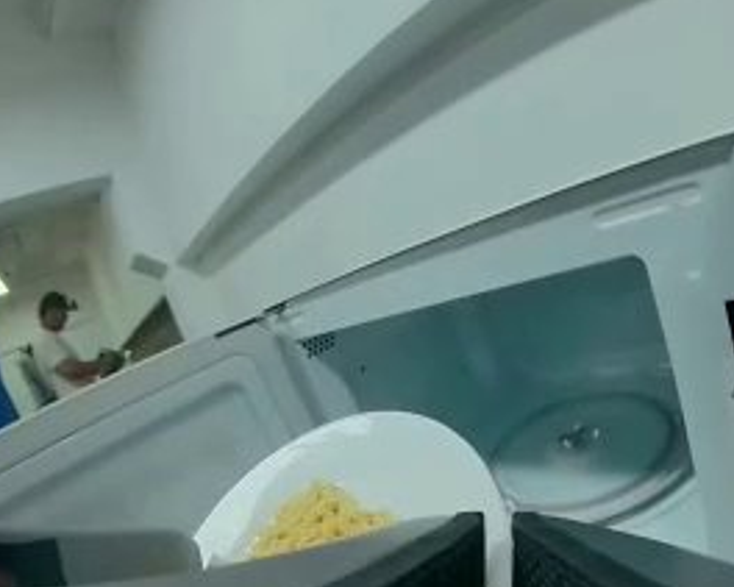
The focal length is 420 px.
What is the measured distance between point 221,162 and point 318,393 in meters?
1.552

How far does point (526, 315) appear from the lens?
483mm

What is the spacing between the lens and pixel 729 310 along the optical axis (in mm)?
111

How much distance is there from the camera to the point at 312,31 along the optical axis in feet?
3.486

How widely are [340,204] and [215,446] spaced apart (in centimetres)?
119.8

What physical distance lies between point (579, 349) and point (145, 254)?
258.5 centimetres

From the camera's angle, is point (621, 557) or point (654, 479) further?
point (654, 479)

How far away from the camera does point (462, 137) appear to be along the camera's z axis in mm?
998

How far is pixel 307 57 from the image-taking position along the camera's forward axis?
3.632ft

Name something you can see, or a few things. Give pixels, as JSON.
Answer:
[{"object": "glass turntable", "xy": [582, 440]}]

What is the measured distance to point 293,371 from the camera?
0.354 m

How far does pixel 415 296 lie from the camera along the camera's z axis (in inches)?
9.08

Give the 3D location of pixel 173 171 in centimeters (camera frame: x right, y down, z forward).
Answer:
(-97.7, -59.4, 210.0)

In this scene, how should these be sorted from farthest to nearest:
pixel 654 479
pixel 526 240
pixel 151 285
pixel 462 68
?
pixel 151 285, pixel 462 68, pixel 654 479, pixel 526 240

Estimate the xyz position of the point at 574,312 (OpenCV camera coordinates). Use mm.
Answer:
(231, 22, 434)

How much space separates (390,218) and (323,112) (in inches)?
14.54

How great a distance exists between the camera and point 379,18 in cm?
88.2

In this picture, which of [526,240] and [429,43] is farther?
[429,43]
